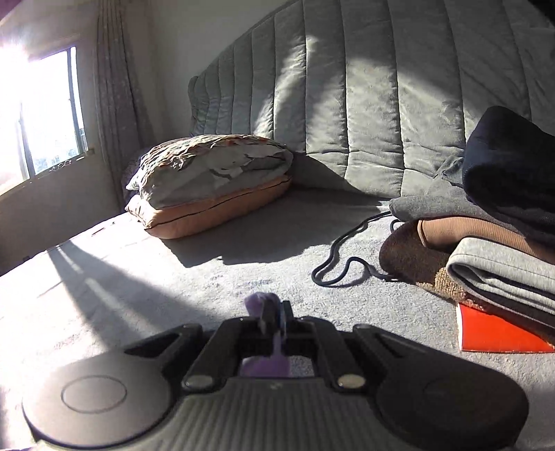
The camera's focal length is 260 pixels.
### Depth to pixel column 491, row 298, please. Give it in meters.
0.178 m

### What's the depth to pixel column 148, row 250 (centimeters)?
60.6 cm

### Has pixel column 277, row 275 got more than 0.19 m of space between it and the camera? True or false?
true

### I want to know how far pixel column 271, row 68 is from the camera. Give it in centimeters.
71.6 cm

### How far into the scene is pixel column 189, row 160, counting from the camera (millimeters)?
555 mm

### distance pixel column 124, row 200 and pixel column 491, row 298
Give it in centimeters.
233.0 cm

